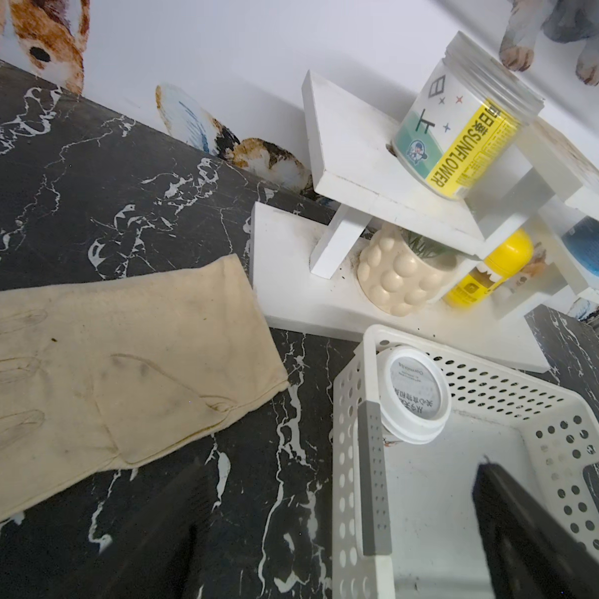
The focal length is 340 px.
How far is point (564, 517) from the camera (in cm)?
35.5
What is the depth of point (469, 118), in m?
0.240
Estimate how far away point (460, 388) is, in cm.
33.9
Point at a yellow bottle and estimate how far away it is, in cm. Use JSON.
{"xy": [508, 258], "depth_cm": 40.9}
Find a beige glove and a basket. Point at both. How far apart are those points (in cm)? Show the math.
Beige glove: at (35, 388), depth ≈ 19.4 cm
Basket: at (521, 423), depth ≈ 39.4 cm
Difference across the image ≈ 39.7 cm
Depth difference = 39.4 - 19.4 = 20.0 cm
Straight-line distance = √(difference across the image² + depth difference²) = √(39.7² + 20.0²) = 44.5 cm
